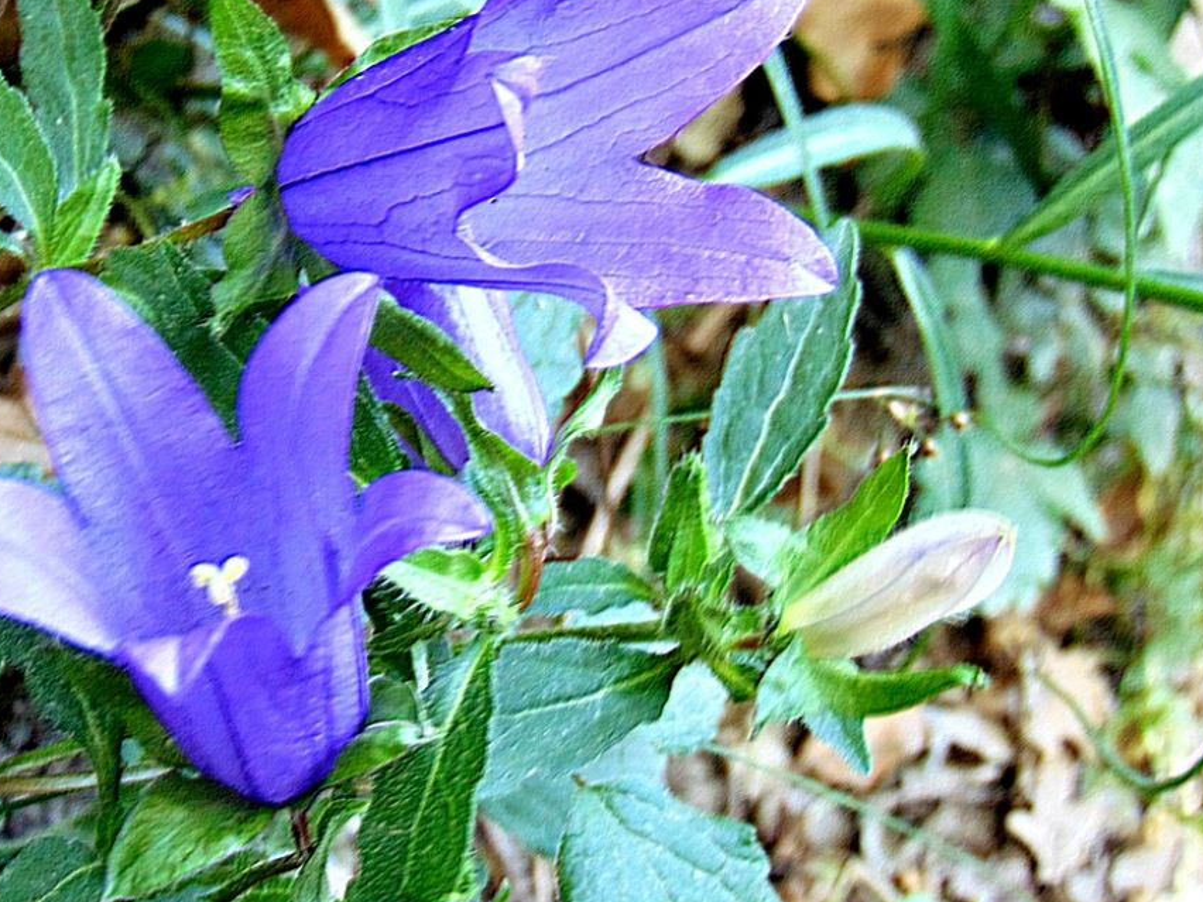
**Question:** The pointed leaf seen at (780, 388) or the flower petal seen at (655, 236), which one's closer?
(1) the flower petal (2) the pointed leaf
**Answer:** (1)

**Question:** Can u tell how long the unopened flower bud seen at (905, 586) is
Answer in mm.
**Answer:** 17 mm

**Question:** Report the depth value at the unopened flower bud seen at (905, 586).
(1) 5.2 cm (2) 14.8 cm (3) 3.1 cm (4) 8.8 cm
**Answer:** (2)

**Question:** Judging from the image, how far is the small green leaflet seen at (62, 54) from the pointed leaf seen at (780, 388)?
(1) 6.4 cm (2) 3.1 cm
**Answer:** (1)

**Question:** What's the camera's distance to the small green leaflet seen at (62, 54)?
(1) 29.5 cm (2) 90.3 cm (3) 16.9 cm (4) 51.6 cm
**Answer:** (3)

